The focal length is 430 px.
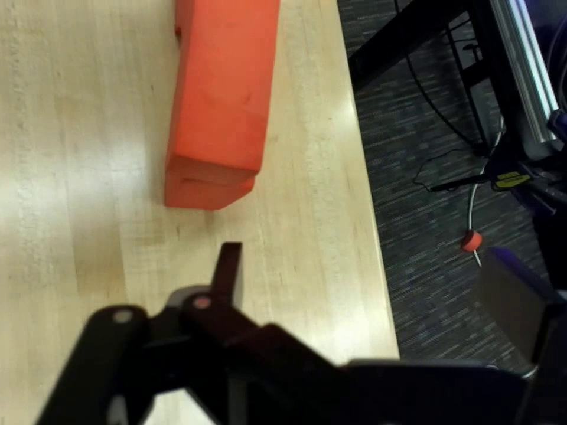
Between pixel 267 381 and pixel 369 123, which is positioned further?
pixel 369 123

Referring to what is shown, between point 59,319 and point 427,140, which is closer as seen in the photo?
point 59,319

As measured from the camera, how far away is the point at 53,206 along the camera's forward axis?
258 millimetres

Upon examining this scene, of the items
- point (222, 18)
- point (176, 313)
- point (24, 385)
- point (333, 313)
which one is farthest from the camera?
point (333, 313)

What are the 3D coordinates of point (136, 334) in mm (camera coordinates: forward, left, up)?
(99, 33, -28)

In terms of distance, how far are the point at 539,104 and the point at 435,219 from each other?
1171 mm

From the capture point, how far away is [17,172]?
0.255 metres

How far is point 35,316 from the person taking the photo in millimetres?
249

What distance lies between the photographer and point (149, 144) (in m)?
0.282

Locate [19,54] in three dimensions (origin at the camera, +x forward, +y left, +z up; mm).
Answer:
(262, 160, 96)

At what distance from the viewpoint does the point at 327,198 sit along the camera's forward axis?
322 millimetres

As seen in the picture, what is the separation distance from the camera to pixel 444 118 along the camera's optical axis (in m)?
1.741

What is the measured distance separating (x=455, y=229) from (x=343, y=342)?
1512mm

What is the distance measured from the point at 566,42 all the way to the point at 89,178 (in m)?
0.573

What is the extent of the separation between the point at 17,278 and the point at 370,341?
23.5 cm

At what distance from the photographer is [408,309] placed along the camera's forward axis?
5.125ft

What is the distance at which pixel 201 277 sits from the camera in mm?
283

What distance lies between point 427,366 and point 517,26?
0.568 meters

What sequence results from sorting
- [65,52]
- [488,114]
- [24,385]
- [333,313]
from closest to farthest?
[24,385] < [65,52] < [333,313] < [488,114]

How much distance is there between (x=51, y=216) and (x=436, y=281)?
1.562 m

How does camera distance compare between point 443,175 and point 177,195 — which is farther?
point 443,175

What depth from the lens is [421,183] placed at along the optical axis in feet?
5.438

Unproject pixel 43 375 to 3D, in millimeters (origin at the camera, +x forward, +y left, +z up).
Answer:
(246, 136, -93)
